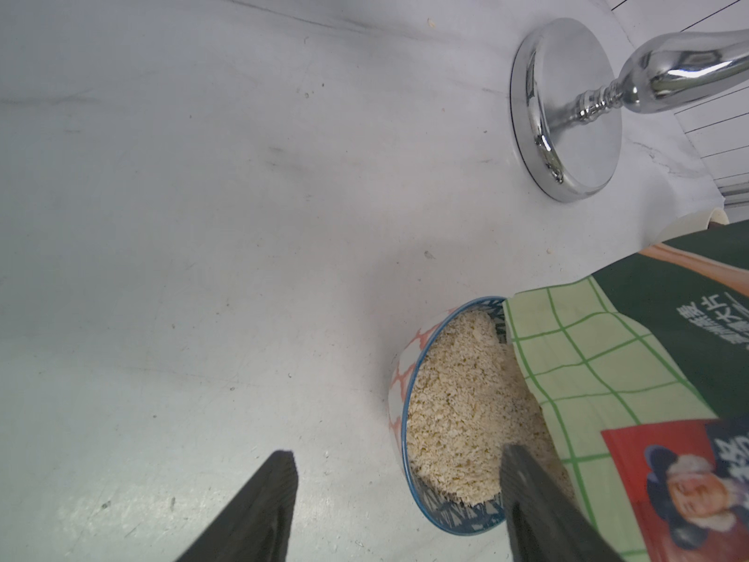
Input: What's the straight-line gap from fingertip to the breakfast bowl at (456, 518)?
Output: 0.105 m
